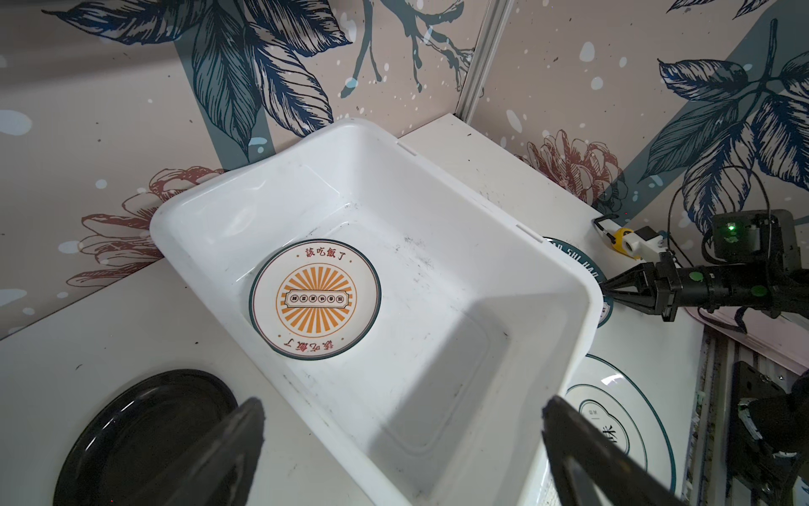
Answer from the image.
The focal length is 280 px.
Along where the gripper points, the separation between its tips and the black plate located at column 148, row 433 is 12.7 centimeters.
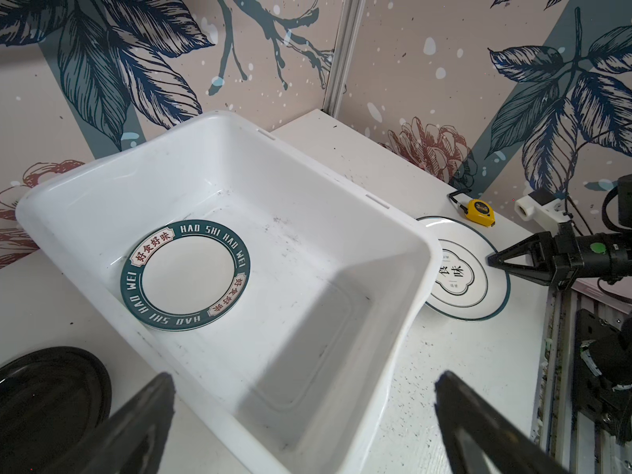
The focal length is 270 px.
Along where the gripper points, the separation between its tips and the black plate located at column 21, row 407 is 12.3 centimeters.
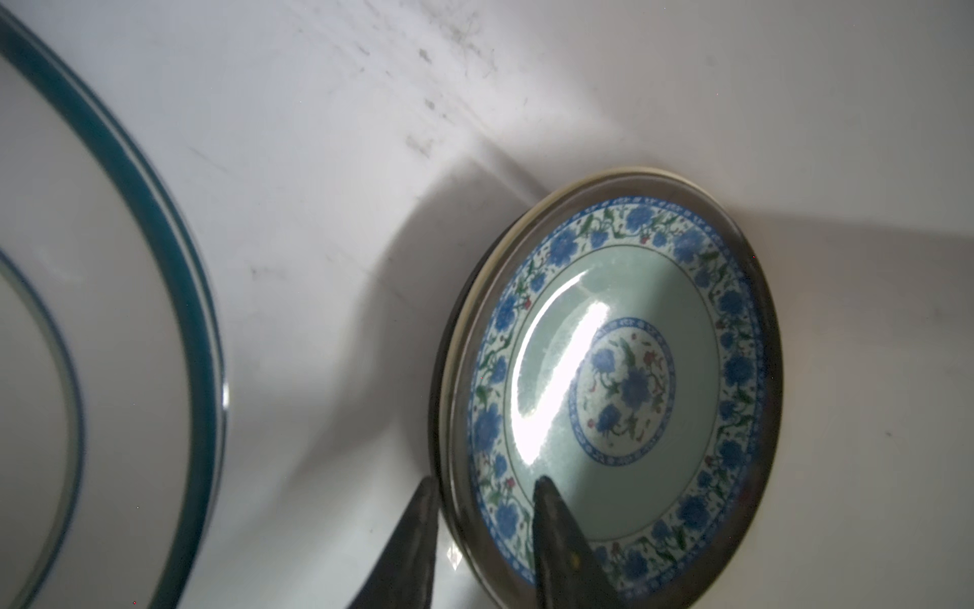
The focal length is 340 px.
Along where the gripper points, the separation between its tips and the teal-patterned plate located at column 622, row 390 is 4.4 centimeters.
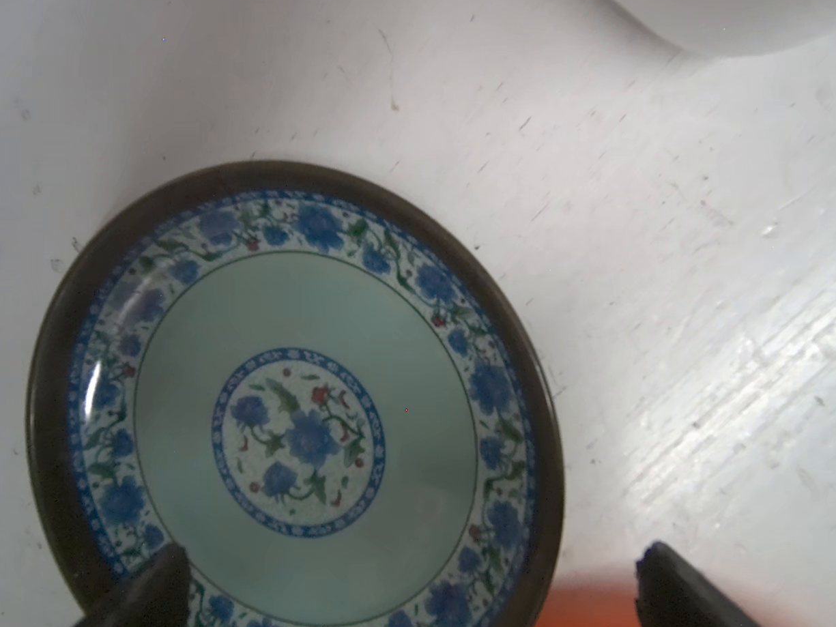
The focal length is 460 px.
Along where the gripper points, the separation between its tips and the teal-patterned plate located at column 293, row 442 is 4.3 centimeters.
